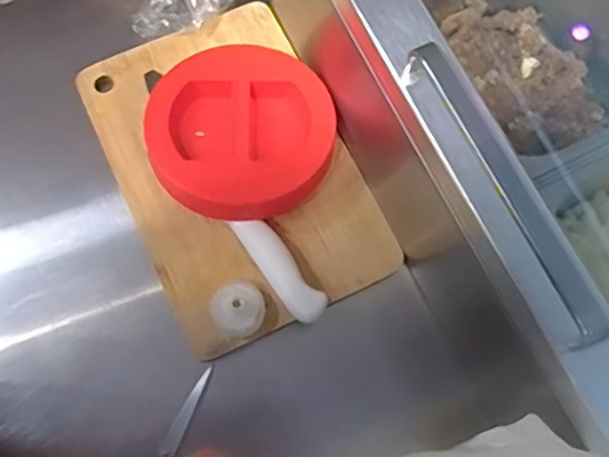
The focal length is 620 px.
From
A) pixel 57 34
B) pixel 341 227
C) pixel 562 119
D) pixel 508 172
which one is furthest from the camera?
pixel 57 34

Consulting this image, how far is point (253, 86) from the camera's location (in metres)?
0.551

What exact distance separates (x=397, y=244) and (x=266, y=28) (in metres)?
0.249

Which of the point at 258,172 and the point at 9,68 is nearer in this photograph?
the point at 258,172

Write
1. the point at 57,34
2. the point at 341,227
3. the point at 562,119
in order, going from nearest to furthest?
the point at 562,119
the point at 341,227
the point at 57,34

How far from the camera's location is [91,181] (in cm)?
67.6

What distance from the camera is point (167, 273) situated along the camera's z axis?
0.531m

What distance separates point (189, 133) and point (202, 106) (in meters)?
0.037

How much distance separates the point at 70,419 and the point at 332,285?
24.3 centimetres

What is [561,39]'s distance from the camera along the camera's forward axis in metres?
0.542

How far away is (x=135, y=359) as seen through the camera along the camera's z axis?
51.4cm

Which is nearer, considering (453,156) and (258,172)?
(453,156)

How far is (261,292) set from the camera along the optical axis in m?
0.529

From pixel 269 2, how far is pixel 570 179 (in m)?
0.343

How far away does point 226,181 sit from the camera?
0.505 meters

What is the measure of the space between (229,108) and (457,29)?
0.199 meters

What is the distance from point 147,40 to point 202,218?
198mm

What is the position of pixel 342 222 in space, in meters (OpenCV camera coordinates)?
(0.033, -0.005, 0.548)

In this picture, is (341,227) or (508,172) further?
(341,227)

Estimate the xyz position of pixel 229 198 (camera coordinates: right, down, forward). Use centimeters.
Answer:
(-6.1, -2.4, 50.3)

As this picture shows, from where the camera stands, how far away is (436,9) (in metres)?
0.490

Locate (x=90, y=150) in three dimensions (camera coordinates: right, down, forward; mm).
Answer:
(-232, -84, 664)

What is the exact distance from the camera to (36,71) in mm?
602
